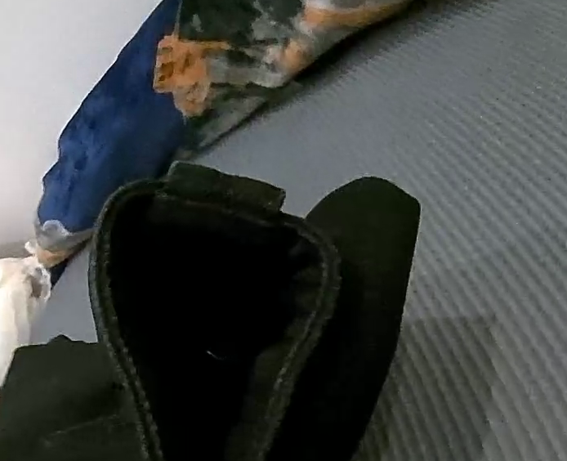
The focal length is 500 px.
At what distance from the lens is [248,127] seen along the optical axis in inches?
15.93

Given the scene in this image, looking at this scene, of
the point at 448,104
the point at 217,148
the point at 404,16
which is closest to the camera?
the point at 448,104

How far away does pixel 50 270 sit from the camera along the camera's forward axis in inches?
25.88

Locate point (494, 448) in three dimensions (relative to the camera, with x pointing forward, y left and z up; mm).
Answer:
(131, -65, -60)

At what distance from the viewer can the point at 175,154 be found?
0.45 m

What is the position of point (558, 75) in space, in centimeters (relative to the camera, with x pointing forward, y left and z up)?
(19.4, -12.1, 7.7)

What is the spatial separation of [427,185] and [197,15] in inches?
8.65

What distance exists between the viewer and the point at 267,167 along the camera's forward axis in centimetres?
34.1

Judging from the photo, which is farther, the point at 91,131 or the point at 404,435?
the point at 91,131

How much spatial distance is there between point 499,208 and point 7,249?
90.6 centimetres

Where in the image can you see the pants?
(226, 375)

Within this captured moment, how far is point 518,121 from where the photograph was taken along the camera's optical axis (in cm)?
19.9

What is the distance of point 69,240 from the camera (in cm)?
58.1

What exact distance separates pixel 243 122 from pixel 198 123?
0.04 meters

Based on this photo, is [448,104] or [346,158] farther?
[346,158]

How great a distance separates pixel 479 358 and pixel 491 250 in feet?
0.14

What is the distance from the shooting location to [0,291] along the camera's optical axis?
0.64 meters

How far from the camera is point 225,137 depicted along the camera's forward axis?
0.43m
